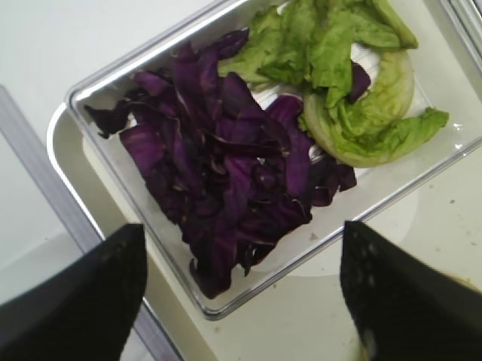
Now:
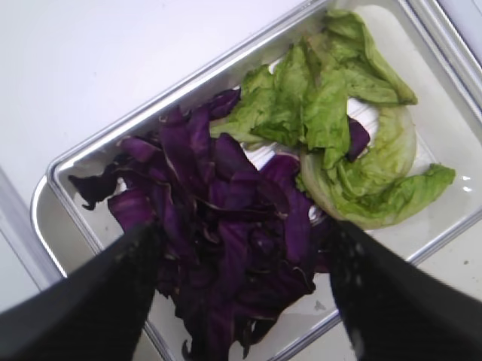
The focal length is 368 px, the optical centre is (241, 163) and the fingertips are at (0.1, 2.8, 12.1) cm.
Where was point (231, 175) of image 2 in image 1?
[238, 113]
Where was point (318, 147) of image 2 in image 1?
[321, 86]
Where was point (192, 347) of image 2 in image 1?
[198, 267]
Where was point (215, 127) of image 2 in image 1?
[223, 66]
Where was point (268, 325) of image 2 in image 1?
[267, 249]
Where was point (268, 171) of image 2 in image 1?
[272, 111]
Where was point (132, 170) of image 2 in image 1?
[144, 104]
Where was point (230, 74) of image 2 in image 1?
[239, 13]
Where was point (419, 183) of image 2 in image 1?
[414, 124]
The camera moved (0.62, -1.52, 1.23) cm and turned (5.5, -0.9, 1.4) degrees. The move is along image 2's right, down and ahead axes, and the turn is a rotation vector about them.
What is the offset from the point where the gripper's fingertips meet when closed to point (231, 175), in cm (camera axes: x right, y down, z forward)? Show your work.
Same point in image 1: (238, 113)
Lens distortion: small
With the camera's turn undone = (238, 113) rotated by (-5.5, 0.9, -1.4) degrees = (243, 149)
Shift in y = 149 - 175 = -26 px
Pixels from centre = 149 - 163 = -14 px
Depth = (focal length * move down - pixels from centre * move ahead) / shift = (368 * (-1.52) - (-14) * 1.23) / (-26) = (-559.36 - (-17.22)) / (-26) = -542.14 / (-26) = 20.9 cm
Right of the camera = (x - centre x) * depth / focal length = (231 - 241) * 20.9 / 368 = -0.6 cm
Down from the camera = (y - centre y) * depth / focal length = (175 - 163) * 20.9 / 368 = 0.7 cm
Offset = (right, down, depth) - fingertips = (-0.6, 0.7, 20.9) - (0.1, 2.8, 12.1) = (-0.7, -2.1, 8.8) cm
Between the fingers? no
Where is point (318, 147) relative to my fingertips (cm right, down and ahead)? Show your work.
Same point in image 1: (321, 86)
Lens distortion: small
With the camera's turn undone = (321, 86) rotated by (-5.5, 0.9, -1.4) degrees = (324, 120)
Shift in y = 120 - 147 = -27 px
Pixels from centre = 120 - 163 = -43 px
Depth = (focal length * move down - pixels from centre * move ahead) / shift = (368 * (-1.52) - (-43) * 1.23) / (-27) = (-559.36 - (-52.89)) / (-27) = -506.47 / (-27) = 18.8 cm
Right of the camera = (x - centre x) * depth / focal length = (318 - 241) * 18.8 / 368 = 3.9 cm
Down from the camera = (y - centre y) * depth / focal length = (147 - 163) * 18.8 / 368 = -0.8 cm
Offset = (right, down, depth) - fingertips = (3.9, -0.8, 18.8) - (0.1, 2.8, 12.1) = (3.8, -3.6, 6.7) cm
Between the fingers? no
